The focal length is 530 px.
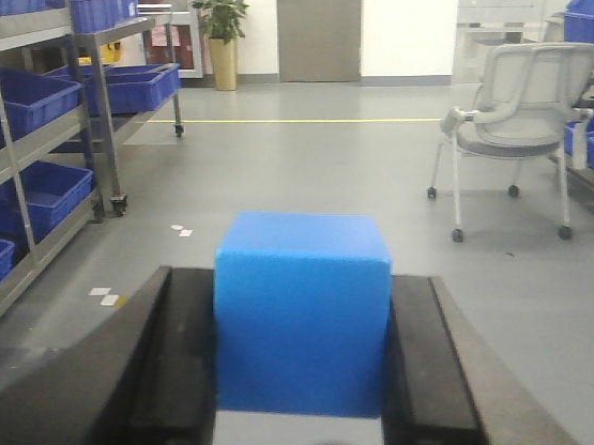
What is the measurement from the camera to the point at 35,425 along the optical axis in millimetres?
64

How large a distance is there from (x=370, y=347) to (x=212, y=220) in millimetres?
2464

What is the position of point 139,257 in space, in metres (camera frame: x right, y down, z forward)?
(-0.657, 0.146, 2.230)

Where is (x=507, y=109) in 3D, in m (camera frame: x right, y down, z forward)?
(0.821, -0.441, 2.070)

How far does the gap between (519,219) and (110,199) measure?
1.923m

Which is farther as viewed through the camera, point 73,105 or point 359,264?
point 73,105

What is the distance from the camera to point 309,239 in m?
0.100

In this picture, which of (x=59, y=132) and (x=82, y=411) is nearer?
(x=82, y=411)

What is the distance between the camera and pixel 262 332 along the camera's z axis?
0.099 m

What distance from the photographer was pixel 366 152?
3370mm

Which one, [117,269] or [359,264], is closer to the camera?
[359,264]

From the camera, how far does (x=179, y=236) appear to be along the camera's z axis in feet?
7.824

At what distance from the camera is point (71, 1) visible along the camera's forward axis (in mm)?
2219

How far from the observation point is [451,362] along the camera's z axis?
8.7cm

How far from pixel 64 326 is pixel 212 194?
117.2 cm

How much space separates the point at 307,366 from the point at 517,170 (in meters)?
2.841

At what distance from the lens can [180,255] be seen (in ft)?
7.317

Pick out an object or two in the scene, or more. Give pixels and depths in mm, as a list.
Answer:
- blue block (303,305): 97 mm
